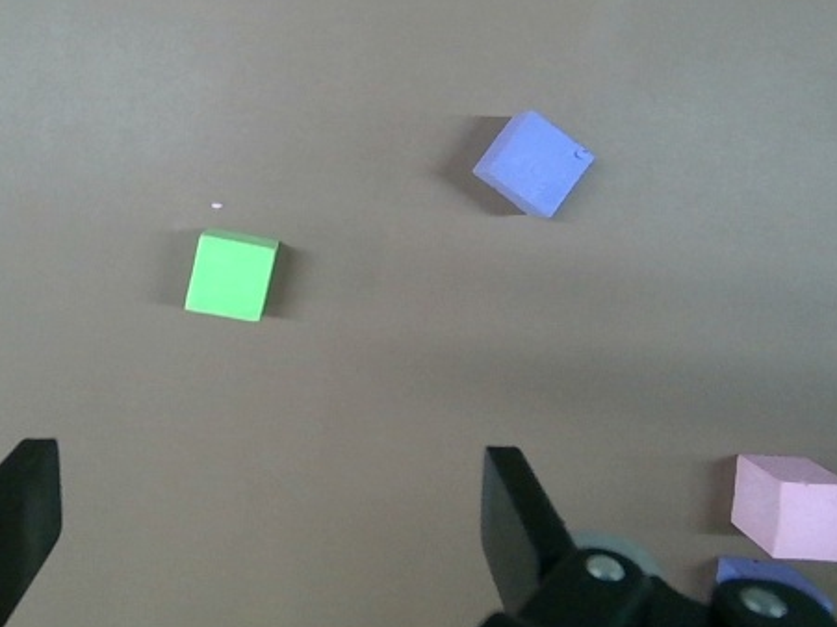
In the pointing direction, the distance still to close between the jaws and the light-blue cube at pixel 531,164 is 40.7 centimetres.
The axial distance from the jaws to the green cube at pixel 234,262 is 39.5 centimetres.
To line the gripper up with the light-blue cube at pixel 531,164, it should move 17.7 centimetres right and 6.3 centimetres up.
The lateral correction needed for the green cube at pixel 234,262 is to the left.
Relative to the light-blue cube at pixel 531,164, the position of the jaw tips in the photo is lower.
